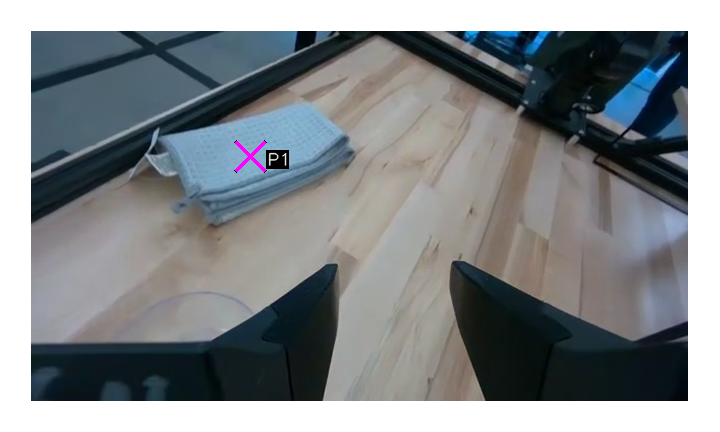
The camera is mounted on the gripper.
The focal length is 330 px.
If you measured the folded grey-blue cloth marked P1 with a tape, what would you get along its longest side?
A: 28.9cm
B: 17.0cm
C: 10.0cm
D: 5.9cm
B: 17.0cm

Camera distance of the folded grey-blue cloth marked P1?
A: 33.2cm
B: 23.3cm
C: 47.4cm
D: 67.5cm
A: 33.2cm

